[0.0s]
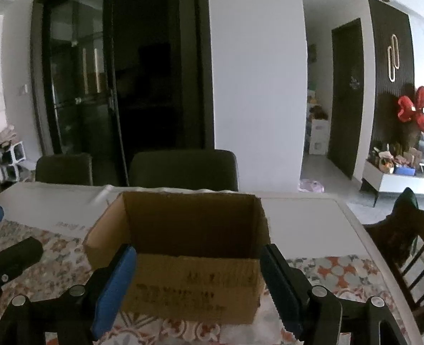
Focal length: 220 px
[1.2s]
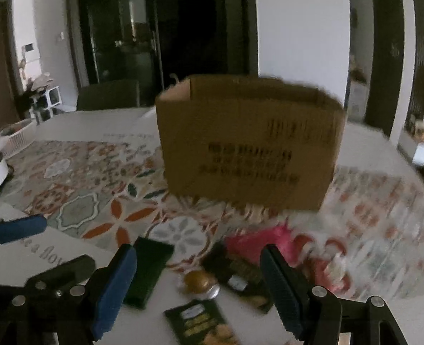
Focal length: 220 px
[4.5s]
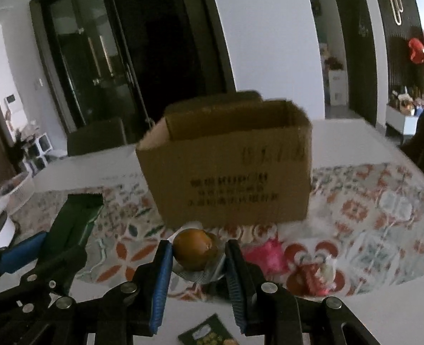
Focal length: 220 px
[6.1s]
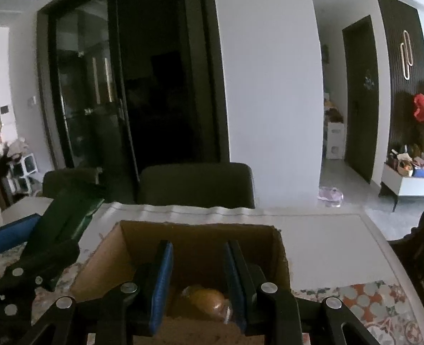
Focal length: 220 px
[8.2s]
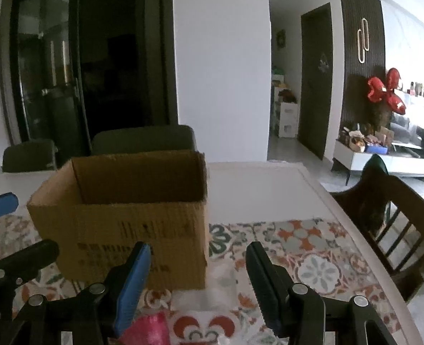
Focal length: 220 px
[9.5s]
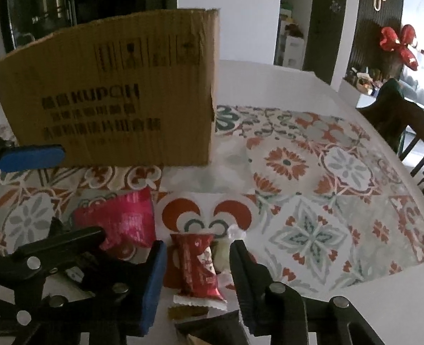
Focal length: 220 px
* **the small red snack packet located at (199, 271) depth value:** 0.13 m.
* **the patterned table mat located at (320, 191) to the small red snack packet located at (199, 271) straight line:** 0.15 m.
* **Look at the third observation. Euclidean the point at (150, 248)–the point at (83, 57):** 1.87 m.
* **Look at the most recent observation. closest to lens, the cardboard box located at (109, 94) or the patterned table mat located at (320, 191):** The cardboard box.
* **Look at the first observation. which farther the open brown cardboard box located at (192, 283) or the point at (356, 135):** The point at (356, 135).
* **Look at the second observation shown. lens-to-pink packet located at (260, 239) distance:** 0.23 m.
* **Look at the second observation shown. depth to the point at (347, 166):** 0.40 m.
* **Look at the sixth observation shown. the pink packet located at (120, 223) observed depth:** 0.15 m.
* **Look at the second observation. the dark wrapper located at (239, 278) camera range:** 0.20 m.
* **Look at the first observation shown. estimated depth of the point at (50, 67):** 1.38 m.
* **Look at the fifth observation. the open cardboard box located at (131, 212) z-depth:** 0.21 m.
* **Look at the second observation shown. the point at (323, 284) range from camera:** 0.18 m.
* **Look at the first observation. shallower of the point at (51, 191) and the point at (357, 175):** The point at (51, 191).
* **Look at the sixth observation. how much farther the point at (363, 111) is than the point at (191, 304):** 0.38 m.
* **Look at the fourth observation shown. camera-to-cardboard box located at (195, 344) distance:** 0.17 m.
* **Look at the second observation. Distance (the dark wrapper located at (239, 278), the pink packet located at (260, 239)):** 0.05 m.
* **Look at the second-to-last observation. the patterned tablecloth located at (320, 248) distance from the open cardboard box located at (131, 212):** 0.32 m.
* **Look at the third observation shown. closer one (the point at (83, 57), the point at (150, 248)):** The point at (150, 248).
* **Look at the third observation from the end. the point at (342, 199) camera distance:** 1.54 m.
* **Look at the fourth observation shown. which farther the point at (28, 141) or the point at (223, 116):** The point at (28, 141).
